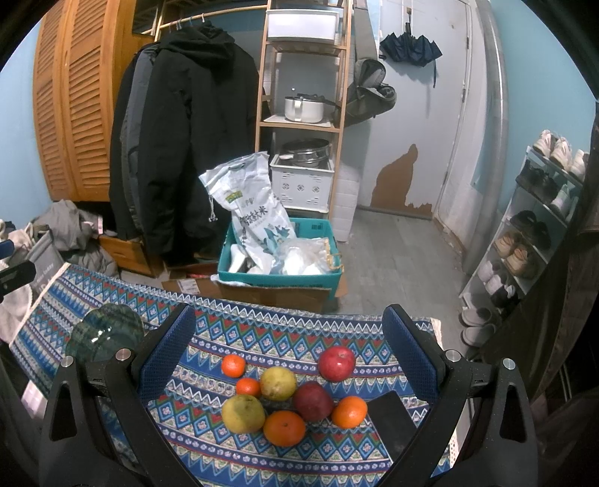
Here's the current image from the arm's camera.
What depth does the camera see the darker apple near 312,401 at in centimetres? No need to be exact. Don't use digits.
thirty centimetres

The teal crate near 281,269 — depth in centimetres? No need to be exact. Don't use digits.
sixty-six centimetres

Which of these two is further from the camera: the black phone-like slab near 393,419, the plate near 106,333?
the plate

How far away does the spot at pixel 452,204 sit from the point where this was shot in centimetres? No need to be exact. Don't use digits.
one hundred forty-five centimetres

